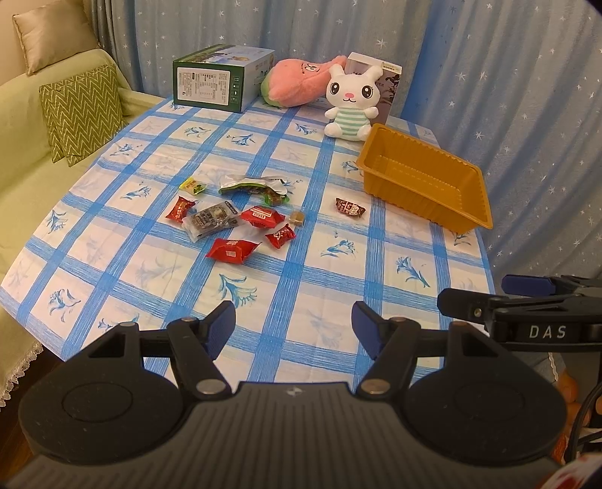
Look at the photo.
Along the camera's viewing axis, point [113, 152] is 49.5 cm out.
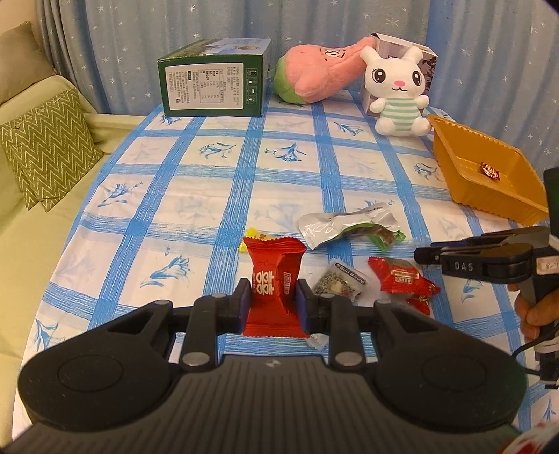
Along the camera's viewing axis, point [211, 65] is 40.3 cm out.
